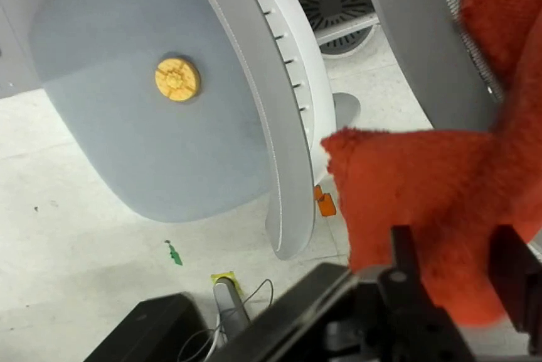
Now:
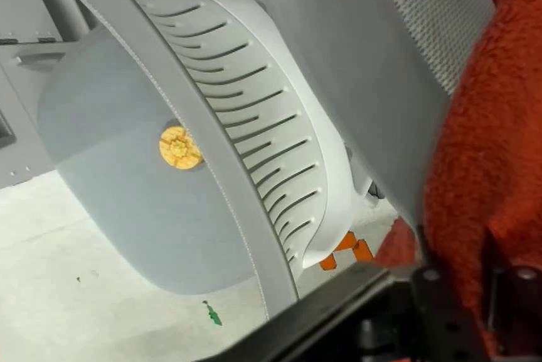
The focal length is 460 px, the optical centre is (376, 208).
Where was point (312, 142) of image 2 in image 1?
[305, 87]
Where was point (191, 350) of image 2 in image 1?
[148, 287]
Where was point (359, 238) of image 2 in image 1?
[325, 192]
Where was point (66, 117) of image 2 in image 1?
[61, 37]
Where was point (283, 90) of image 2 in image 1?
[283, 35]
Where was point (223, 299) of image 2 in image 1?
[186, 240]
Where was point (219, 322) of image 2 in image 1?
[179, 261]
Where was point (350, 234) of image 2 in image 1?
[318, 187]
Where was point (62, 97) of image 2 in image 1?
[59, 17]
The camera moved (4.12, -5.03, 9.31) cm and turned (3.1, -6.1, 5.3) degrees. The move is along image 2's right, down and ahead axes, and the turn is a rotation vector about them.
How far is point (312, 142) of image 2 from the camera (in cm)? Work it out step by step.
Match in image 1: (305, 87)
Lens distortion: small
Without the rotation = (305, 87) rotated by (-3.1, 6.1, -5.3) degrees = (346, 119)
Shift in x = 346 - 312 = 34 px
Pixels from centre = 346 - 376 = -30 px
Depth = (focal length × move right - pixels from centre × move ahead) / shift = (460 × 4.12 - (-30) × 9.31) / 34 = (1895.2 - (-279.3)) / 34 = 2174.5 / 34 = 64.0 cm
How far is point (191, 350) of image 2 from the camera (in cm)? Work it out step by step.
Match in image 1: (148, 287)
Lens distortion: small
Without the rotation = (148, 287) rotated by (-3.1, 6.1, -5.3) degrees = (213, 327)
Shift in y = 327 - 350 = -23 px
Pixels from centre = 327 - 208 = 119 px
Depth = (focal length × move down - pixels from centre × move ahead) / shift = (460 × (-5.03) - 119 × 9.31) / (-23) = (-2313.8 - 1107.89) / (-23) = -3421.69 / (-23) = 148.8 cm
